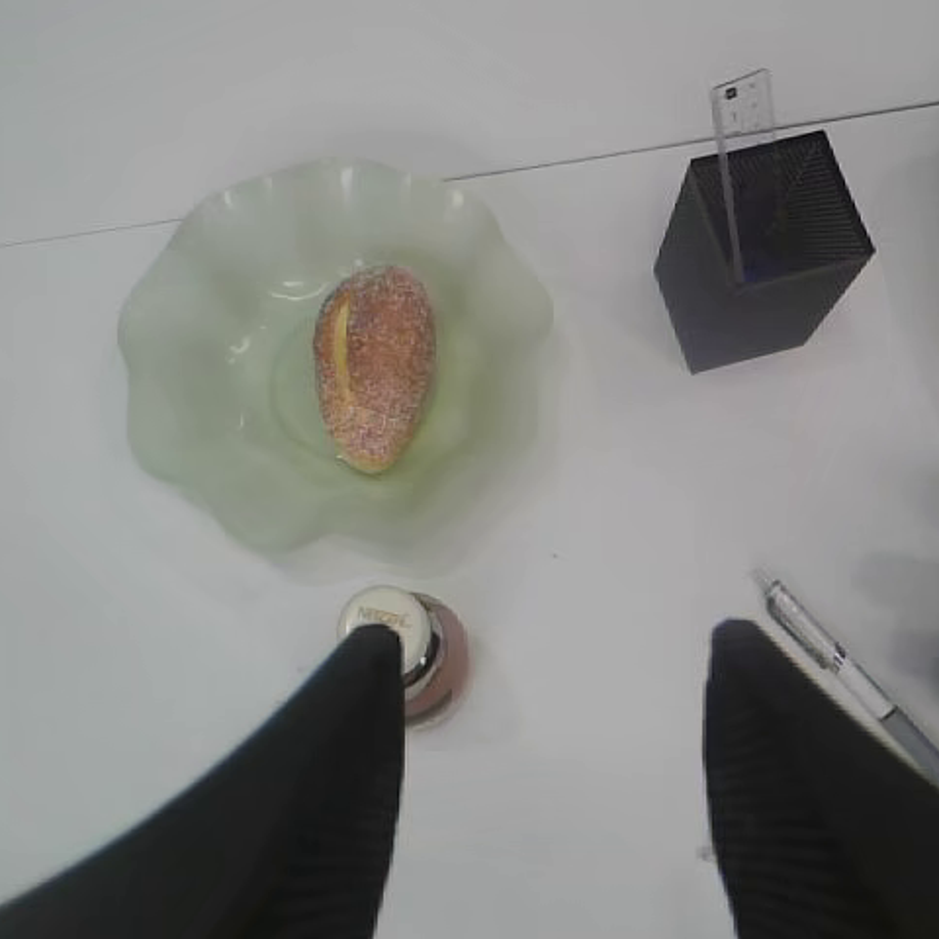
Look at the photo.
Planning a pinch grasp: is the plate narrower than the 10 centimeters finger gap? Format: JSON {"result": false}
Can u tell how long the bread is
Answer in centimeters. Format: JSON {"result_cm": 10.7}
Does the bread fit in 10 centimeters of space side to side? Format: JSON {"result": true}
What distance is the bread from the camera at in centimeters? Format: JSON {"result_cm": 48.4}
